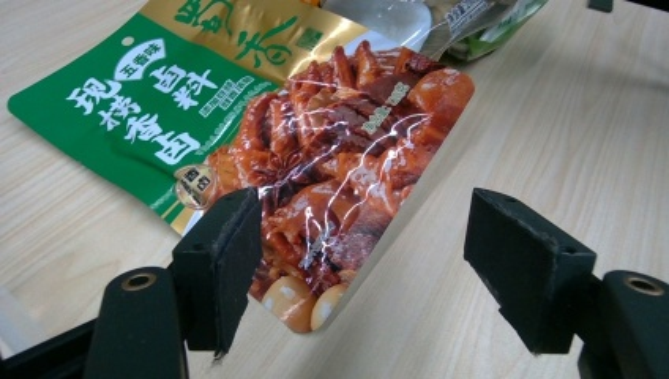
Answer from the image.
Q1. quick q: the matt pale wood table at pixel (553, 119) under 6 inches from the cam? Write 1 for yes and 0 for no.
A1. 0

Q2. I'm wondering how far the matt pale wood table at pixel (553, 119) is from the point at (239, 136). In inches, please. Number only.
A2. 8.1

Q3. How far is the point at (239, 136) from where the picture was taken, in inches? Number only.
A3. 7.4

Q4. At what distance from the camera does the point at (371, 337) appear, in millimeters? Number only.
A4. 148

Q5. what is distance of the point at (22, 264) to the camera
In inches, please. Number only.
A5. 6.3

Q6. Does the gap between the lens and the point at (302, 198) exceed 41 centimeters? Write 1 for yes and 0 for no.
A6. 0

